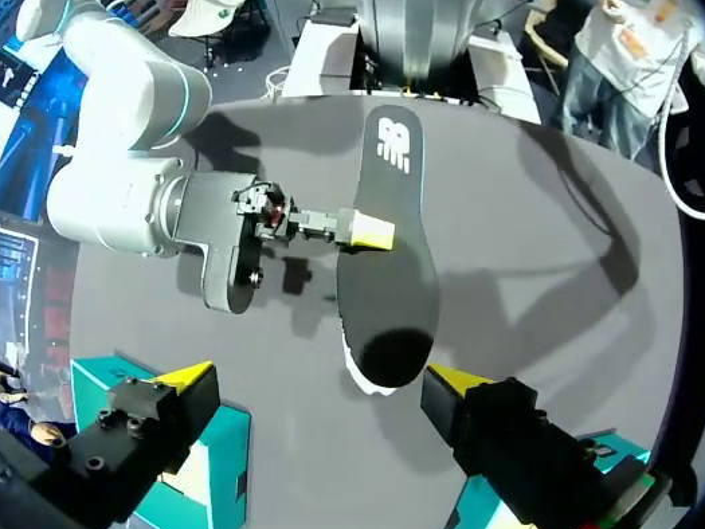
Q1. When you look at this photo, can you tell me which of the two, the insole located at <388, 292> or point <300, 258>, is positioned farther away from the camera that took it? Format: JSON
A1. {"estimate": "point <300, 258>"}

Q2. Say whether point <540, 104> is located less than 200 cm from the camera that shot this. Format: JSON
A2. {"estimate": true}

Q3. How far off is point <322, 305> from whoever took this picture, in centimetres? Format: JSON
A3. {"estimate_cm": 43.8}

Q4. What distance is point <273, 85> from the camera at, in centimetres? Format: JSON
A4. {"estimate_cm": 140.7}

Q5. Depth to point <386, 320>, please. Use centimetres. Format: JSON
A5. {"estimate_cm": 23.2}

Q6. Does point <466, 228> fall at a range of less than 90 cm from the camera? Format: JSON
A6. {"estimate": true}

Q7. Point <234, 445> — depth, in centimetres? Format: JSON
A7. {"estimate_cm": 35.4}

